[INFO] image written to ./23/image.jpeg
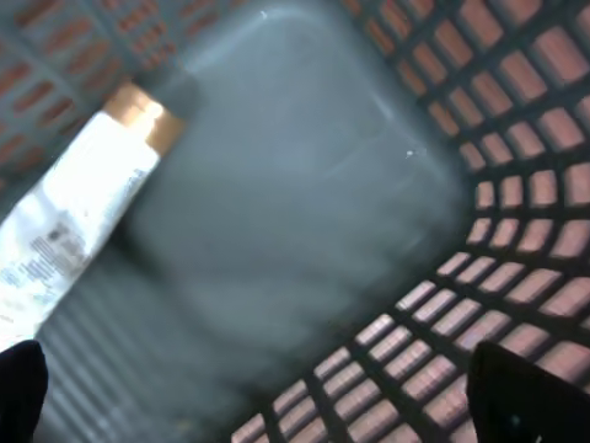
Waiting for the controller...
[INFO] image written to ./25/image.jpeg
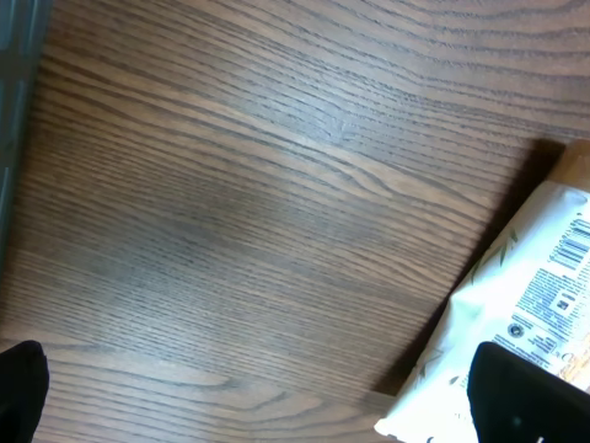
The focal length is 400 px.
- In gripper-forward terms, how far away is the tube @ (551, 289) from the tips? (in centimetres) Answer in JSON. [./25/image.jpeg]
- {"result_cm": 10.8}
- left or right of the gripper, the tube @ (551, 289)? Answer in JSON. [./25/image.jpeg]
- {"result": "right"}
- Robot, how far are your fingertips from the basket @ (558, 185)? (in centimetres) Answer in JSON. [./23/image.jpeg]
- {"result_cm": 20.8}
